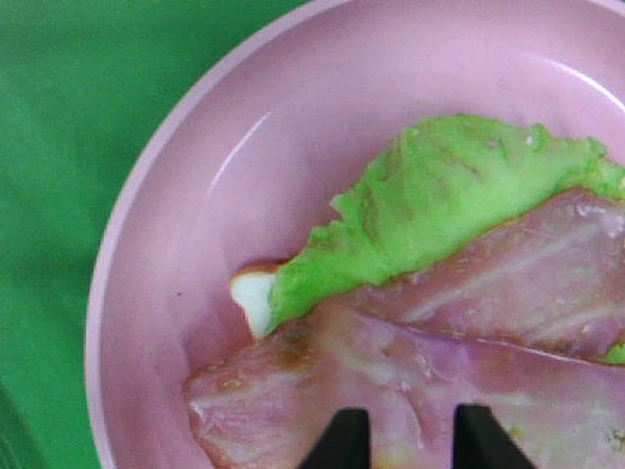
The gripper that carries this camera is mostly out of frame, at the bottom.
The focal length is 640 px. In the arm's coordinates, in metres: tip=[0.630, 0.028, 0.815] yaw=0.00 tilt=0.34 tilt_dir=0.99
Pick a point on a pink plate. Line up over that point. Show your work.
Pink plate: at (285, 120)
Where the gripper would land: (367, 385)
Offset right in the picture ≈ -0.021 m
Offset up in the picture ≈ 0.072 m
Picture right, in the arm's axes = (cos(yaw), sin(yaw)) = (cos(0.00), sin(0.00)) = (1.000, 0.000)
Picture up, in the arm's axes = (-sin(yaw), cos(yaw)) = (0.000, 1.000)
Move = offset right × picture right + offset up × picture up = -0.021 × (1.000, 0.000) + 0.072 × (0.000, 1.000) = (-0.021, 0.072) m
Target = tip + move = (0.630, 0.028) + (-0.021, 0.072) = (0.609, 0.100) m
Length of the move = √((-0.021)² + 0.072²) = 0.075 m
Lined up already (within 0.02 m)? 0.075 ≥ 0.02, so no
